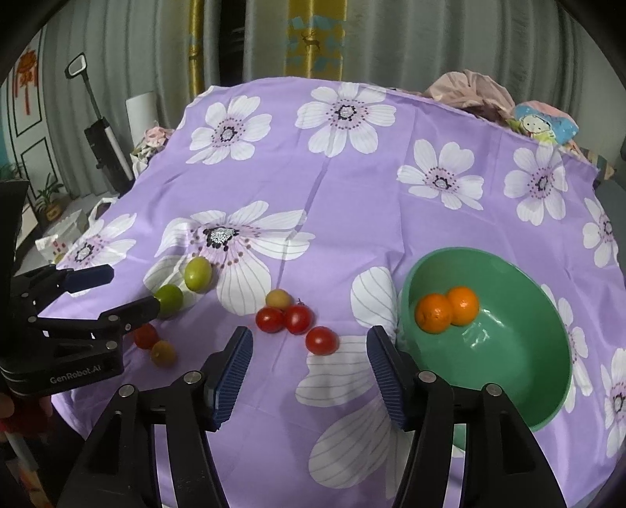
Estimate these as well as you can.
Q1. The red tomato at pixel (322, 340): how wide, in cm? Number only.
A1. 3.1

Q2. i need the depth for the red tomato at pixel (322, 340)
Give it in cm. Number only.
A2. 21.1

